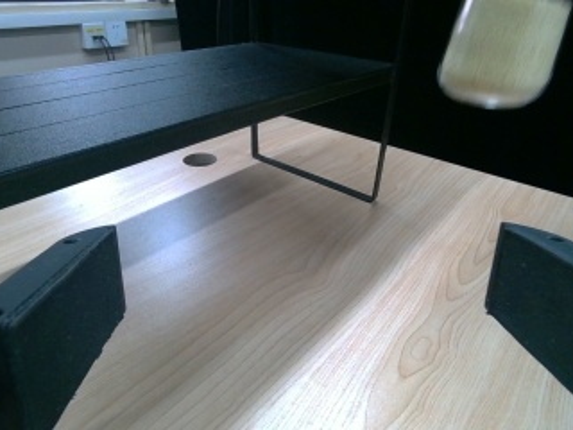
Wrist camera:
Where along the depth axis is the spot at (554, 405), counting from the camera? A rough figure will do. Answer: Somewhere near 26cm.
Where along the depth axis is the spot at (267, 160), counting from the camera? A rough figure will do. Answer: Somewhere near 60cm.
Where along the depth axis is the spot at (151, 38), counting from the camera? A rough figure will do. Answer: Somewhere near 168cm.
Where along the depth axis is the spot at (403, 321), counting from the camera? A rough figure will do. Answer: Somewhere near 32cm.
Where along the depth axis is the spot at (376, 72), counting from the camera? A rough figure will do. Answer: Somewhere near 39cm.
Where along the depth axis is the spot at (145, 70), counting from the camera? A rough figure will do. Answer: Somewhere near 35cm.
